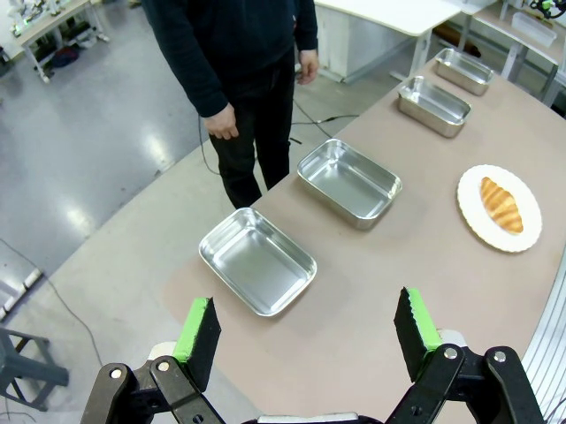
The z-distance from the camera to point (118, 159) is 1.97 meters.
The vector from point (17, 207) to point (317, 106) has a length of 2.34 meters.
The z-distance from the camera to point (64, 157) is 2.04 meters.
The camera is separated from point (485, 18) by 1.19 meters.
In the real scene, point (264, 316) and point (118, 159) are separated by 1.93 meters, point to point.
The estimated depth of point (264, 316) from the camera is 0.47 meters.
Comparing point (317, 106) and point (381, 151), the more distant object is point (317, 106).
